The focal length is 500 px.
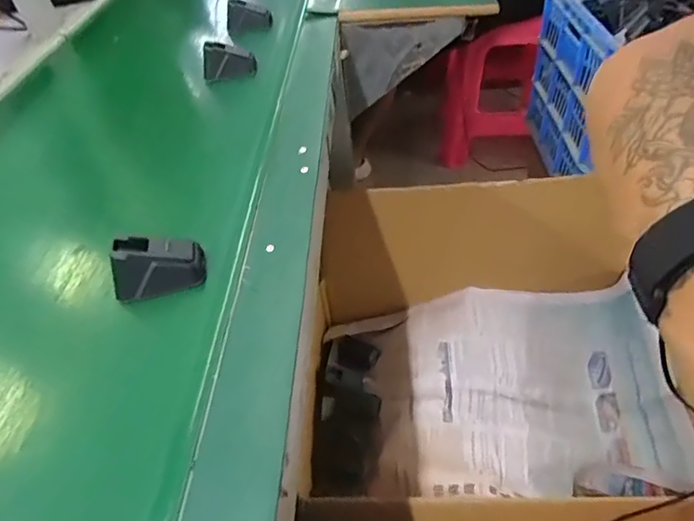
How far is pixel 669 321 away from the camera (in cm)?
19.2

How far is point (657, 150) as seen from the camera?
21.4cm

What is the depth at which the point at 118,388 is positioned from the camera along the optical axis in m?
1.154

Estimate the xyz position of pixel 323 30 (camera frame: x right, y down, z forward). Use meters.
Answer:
(-0.034, -0.335, 0.734)

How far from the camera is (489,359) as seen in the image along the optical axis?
760mm

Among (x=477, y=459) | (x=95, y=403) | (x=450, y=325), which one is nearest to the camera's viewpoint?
(x=477, y=459)

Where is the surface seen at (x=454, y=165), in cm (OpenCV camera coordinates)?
(33.1, -29.5, 156.2)

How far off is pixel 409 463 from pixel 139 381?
753mm

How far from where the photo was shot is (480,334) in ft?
2.542

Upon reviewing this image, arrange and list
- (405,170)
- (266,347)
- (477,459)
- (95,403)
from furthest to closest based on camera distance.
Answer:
(405,170) > (95,403) > (477,459) > (266,347)

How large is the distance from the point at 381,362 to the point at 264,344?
1.582 ft

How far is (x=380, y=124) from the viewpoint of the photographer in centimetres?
166.7

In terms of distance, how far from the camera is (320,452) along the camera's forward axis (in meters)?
0.701

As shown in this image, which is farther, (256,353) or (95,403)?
(95,403)

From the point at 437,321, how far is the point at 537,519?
0.317 metres

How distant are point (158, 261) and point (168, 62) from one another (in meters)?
0.965

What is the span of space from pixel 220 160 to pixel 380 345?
0.669 metres

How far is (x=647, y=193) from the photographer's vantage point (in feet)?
0.694

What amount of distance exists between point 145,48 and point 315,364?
0.800 metres

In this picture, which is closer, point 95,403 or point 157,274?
point 157,274

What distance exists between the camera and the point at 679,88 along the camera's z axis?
22.3cm

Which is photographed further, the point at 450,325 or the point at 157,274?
the point at 450,325

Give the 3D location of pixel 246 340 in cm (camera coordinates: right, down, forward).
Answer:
(-7.3, 5.9, 36.8)
